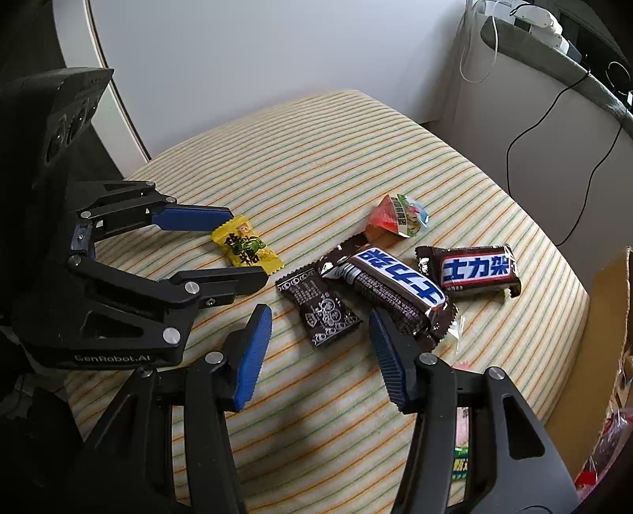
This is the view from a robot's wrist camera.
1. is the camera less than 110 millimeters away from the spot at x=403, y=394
yes
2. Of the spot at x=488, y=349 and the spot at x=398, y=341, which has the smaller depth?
the spot at x=398, y=341
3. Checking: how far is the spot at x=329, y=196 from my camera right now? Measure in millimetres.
roughly 181 millimeters
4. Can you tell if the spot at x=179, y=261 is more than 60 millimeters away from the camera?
yes
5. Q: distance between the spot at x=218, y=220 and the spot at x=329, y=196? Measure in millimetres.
roughly 83 millimeters
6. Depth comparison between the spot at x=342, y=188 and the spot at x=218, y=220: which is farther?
the spot at x=342, y=188
